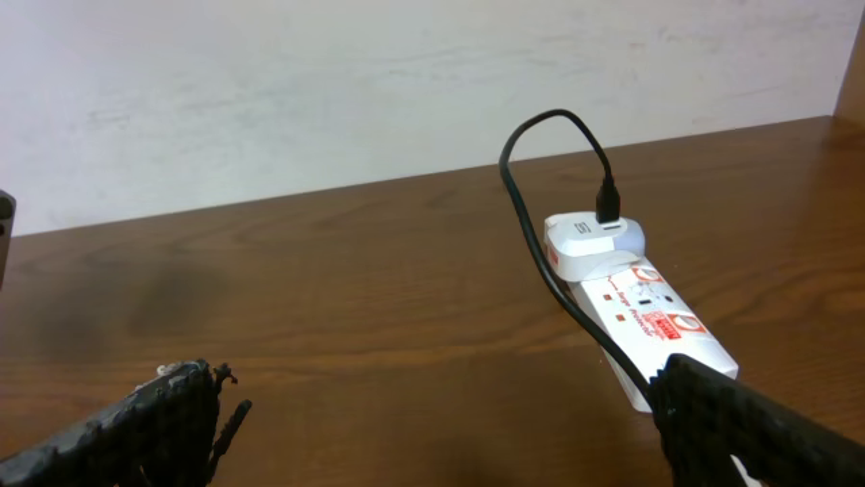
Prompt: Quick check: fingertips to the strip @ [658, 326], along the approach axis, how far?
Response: approx. 16.3 cm

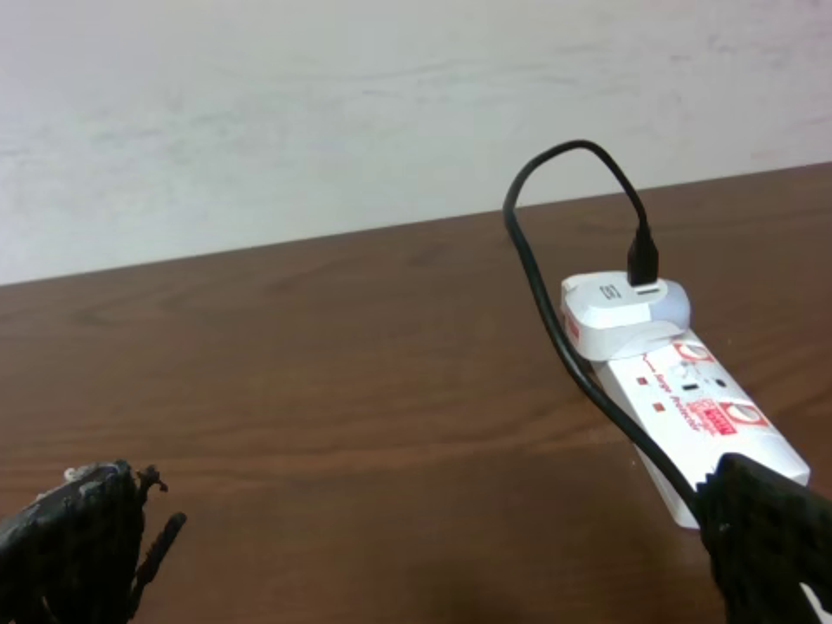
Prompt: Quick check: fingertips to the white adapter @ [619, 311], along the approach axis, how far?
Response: approx. 22.6 cm

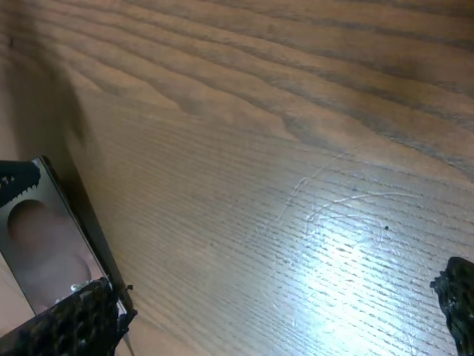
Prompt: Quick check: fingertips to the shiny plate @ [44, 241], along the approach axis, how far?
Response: approx. 17.1 cm

